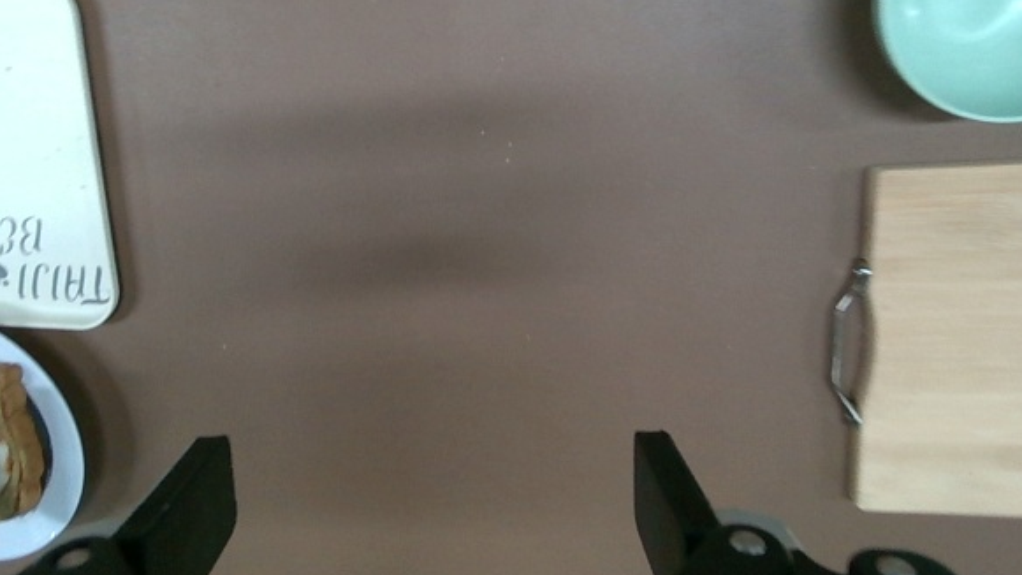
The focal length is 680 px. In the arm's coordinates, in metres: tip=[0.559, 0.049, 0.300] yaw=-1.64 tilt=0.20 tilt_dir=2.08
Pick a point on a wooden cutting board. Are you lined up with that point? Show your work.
Wooden cutting board: pixel (947, 387)
Going straight down, the gripper lands at: (534, 186)
Offset right in the picture ≈ 0.265 m
Offset up in the picture ≈ -0.125 m
Picture right, in the arm's axes = (cos(yaw), sin(yaw)) = (cos(-1.64), sin(-1.64)) = (-0.069, -0.998)
Picture up, in the arm's axes = (-sin(yaw), cos(yaw)) = (0.998, -0.069)
Move = offset right × picture right + offset up × picture up = 0.265 × (-0.069, -0.998) + (-0.125) × (0.998, -0.069) = (-0.143, -0.256) m
Goal = tip + move = (0.559, 0.049) + (-0.143, -0.256) = (0.416, -0.207) m
Distance to move = √((-0.143)² + (-0.256)²) = 0.293 m
Lined up (within 0.02 m)? 0.293 ≥ 0.02, so no
